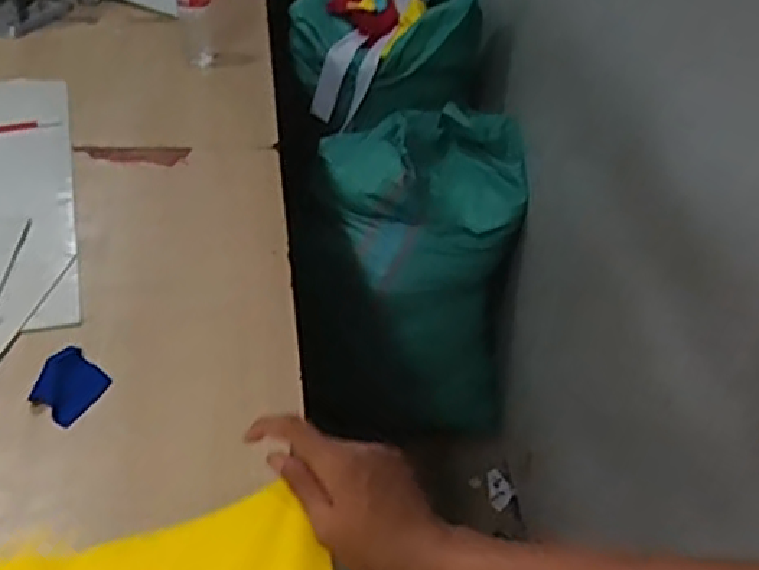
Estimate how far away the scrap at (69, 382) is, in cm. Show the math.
Endpoints: (82, 350), (31, 403)
Actual size ≈ 8.3 cm
Size in pixels = √((82 - 31)² + (403 - 350)²) = 74 px
Focal length ≈ 830 px
Distance from the camera = focal length · actual size / size in pixels = 830 · 8.3 / 74 = 93.1 cm
